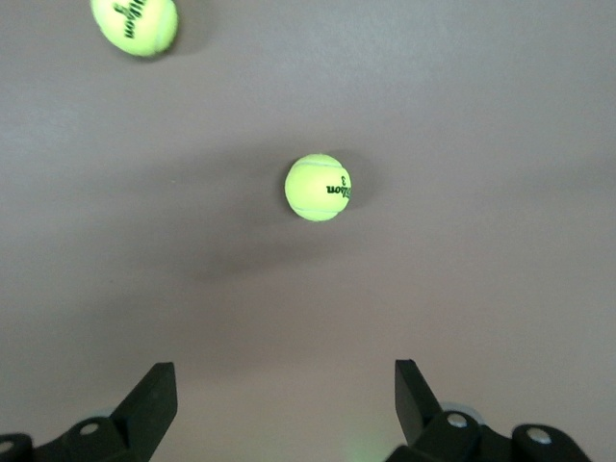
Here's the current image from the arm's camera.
Input: Along the approach direction, how far must the gripper still advance to reach the tennis ball at column 318, row 185? Measure in cm.
Output: 20.8
Input: How far above or below the gripper's pointing line does the tennis ball at column 318, row 185 sit in the in-hand camera? Measure in cm. Use signs: + is up.
Output: 8.2
Input: Would the gripper have to move left or right to meet the tennis ball at column 318, row 185?
Output: right
